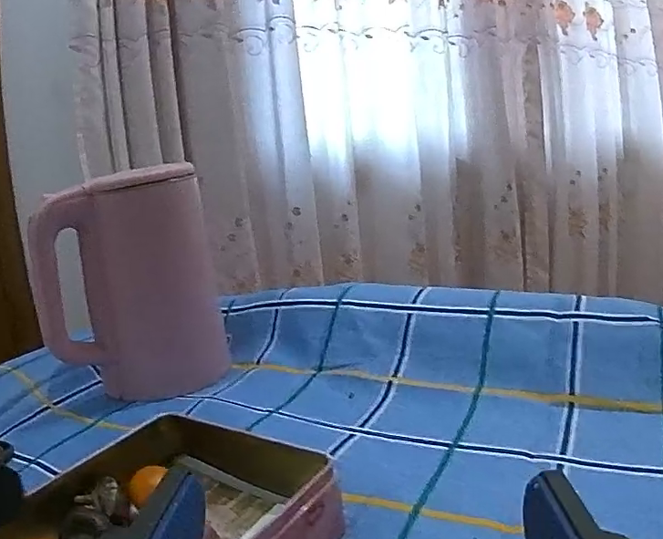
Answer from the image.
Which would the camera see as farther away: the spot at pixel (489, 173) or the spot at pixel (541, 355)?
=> The spot at pixel (489, 173)
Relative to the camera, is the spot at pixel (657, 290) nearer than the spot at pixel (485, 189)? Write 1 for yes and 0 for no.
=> 0
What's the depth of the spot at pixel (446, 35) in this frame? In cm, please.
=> Roughly 139 cm
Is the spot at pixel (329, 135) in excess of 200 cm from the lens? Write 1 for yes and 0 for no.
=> 0
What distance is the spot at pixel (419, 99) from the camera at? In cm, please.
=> Roughly 137 cm
